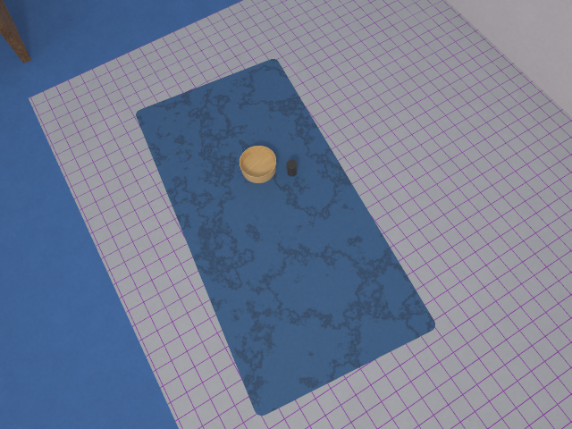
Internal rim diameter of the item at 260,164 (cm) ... 6.1 centimeters
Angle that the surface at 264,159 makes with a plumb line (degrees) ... 89°
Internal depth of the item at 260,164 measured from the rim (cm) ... 1.9 centimeters
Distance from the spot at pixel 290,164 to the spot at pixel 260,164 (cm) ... 6.0 centimeters
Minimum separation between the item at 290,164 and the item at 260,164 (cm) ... 1.8 centimeters
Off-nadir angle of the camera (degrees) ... 24°
